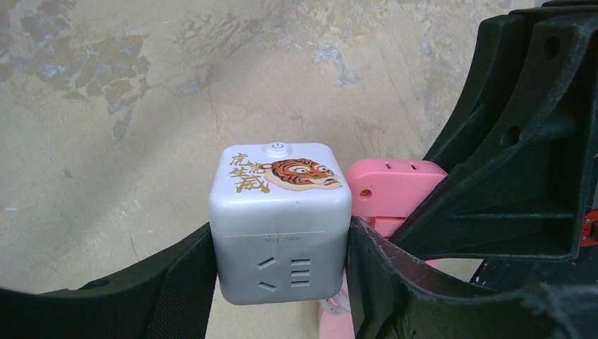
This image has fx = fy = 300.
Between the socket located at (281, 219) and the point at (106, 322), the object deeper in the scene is the socket located at (281, 219).
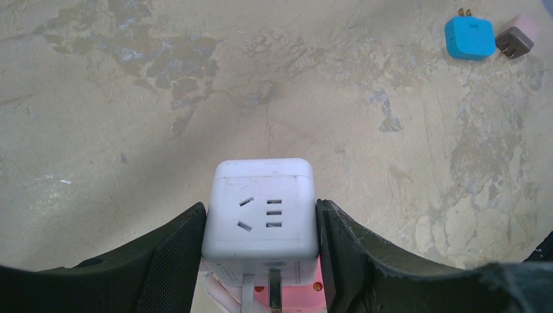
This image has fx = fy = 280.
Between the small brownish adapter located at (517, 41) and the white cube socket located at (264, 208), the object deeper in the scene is the small brownish adapter.
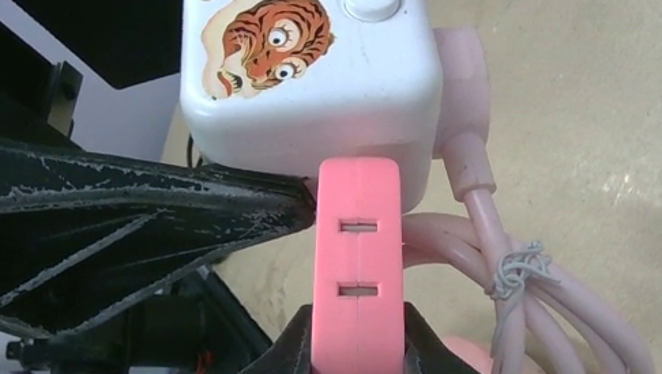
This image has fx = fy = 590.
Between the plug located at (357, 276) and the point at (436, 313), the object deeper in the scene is the point at (436, 313).
